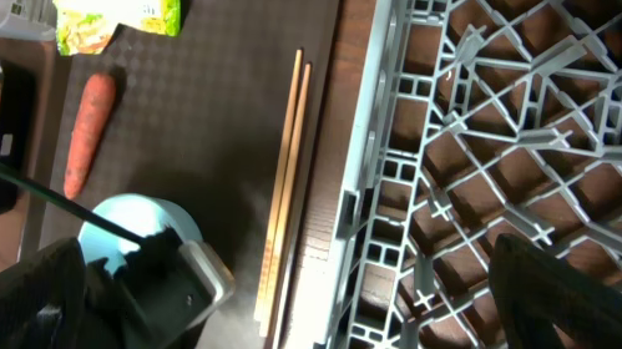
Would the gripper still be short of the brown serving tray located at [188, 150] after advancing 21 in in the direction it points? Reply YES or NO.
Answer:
NO
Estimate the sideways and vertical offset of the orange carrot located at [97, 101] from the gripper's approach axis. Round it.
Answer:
left: 19 cm and down: 7 cm
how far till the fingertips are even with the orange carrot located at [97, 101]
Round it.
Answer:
29 cm
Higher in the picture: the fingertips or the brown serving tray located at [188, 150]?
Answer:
the brown serving tray located at [188, 150]
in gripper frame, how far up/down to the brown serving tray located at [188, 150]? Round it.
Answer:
down: 11 cm
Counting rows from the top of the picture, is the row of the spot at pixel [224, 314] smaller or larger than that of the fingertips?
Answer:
larger
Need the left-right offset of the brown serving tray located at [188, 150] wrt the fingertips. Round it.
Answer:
left: 10 cm
